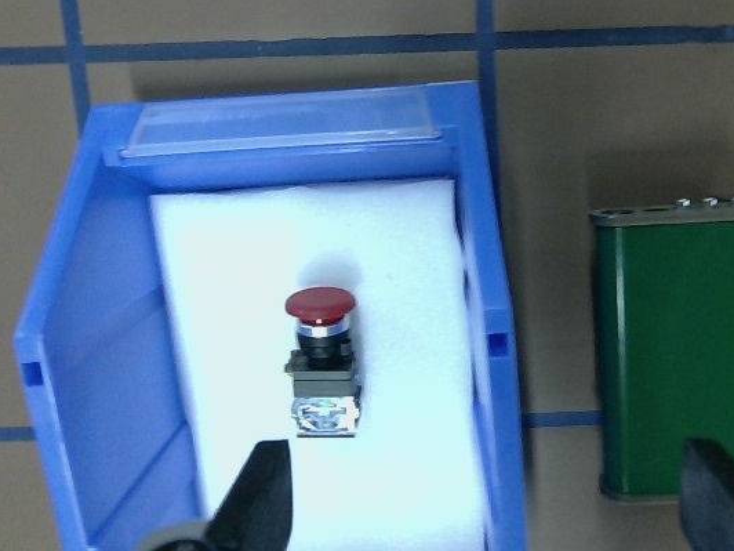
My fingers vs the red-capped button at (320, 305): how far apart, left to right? left 8.0 centimetres
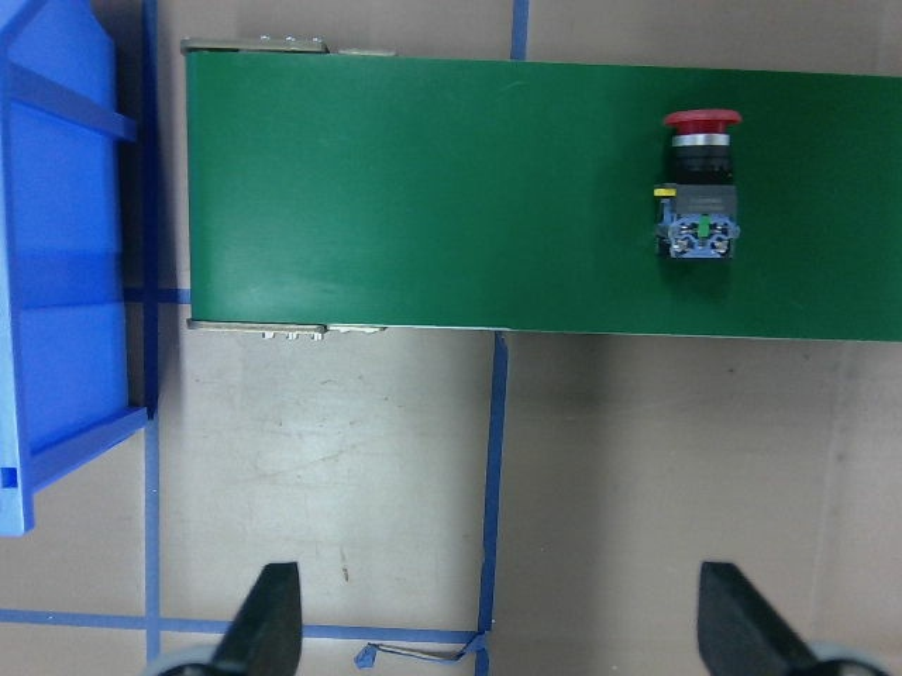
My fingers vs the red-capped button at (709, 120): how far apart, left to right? right 12.2 centimetres
